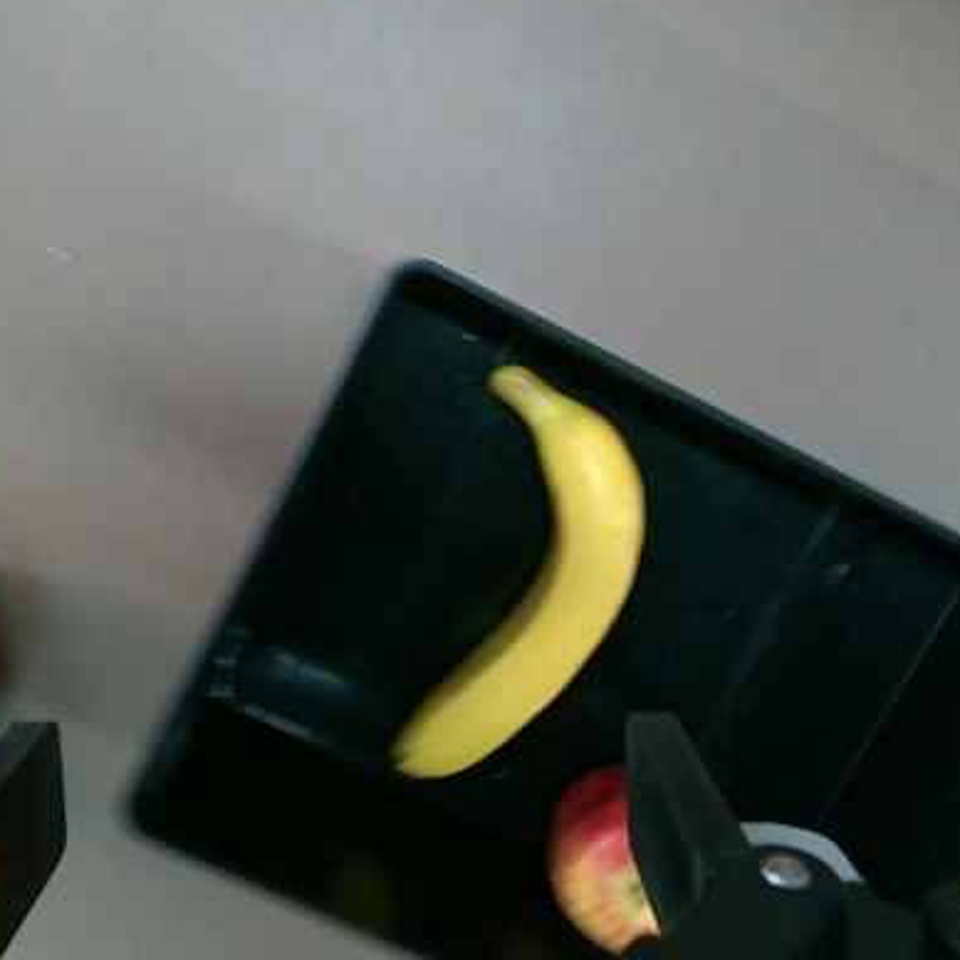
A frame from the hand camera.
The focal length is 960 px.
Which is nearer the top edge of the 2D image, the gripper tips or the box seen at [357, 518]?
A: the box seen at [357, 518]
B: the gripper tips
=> A
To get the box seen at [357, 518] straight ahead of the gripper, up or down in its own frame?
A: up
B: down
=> B
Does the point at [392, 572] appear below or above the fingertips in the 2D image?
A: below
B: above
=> B
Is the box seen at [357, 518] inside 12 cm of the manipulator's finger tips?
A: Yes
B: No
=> B
